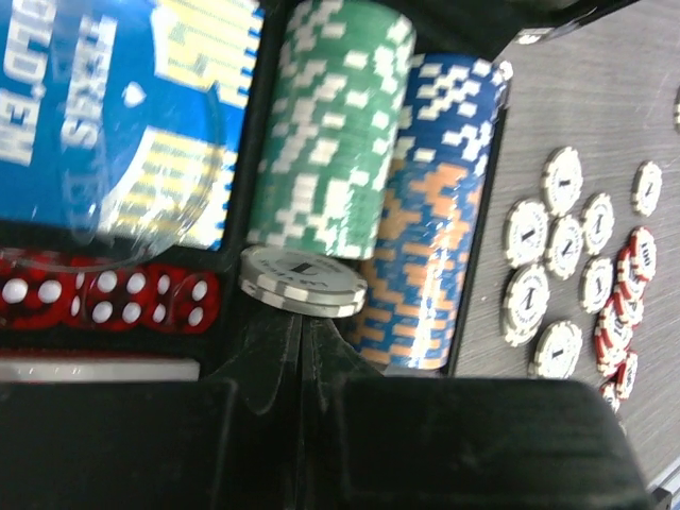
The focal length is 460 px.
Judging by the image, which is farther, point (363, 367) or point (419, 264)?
point (419, 264)

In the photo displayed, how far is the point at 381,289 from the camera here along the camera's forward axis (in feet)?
0.497

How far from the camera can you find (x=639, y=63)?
12.39 inches

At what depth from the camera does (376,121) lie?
0.412 feet

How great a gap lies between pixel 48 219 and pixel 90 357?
0.122ft

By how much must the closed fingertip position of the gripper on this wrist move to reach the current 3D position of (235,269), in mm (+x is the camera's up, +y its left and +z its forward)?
(15, 17, -18)

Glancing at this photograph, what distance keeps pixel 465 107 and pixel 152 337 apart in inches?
4.60

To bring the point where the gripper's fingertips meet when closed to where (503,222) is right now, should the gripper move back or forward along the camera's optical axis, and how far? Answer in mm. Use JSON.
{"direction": "forward", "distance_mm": 101}

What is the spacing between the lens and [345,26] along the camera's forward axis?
11.9 centimetres

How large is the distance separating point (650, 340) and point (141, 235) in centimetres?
43.1

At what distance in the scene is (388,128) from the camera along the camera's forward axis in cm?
12.9

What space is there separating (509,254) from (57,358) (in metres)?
0.218

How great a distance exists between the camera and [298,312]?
0.408 ft

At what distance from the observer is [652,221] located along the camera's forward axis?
36.5 centimetres

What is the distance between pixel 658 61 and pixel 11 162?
39.3 cm

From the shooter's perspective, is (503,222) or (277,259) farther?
(503,222)

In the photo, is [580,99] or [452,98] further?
[580,99]

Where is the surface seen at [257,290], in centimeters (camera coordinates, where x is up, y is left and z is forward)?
(-1.0, 2.2, 12.3)

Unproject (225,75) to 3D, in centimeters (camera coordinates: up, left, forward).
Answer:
(4.6, 3.0, 11.6)

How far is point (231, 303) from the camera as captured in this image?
0.132 m

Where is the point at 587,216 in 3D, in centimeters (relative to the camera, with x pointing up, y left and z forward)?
(2.4, -15.4, 29.7)

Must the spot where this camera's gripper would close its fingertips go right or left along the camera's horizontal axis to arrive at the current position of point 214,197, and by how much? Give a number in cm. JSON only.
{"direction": "left", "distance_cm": 2.0}

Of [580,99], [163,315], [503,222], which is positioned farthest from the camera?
[580,99]

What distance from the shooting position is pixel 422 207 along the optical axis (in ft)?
0.488

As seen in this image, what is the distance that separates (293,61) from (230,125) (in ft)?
0.081

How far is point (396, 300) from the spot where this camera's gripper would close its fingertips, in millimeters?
32

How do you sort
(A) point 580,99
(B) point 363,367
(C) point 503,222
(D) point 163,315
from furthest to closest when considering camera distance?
(A) point 580,99
(C) point 503,222
(D) point 163,315
(B) point 363,367
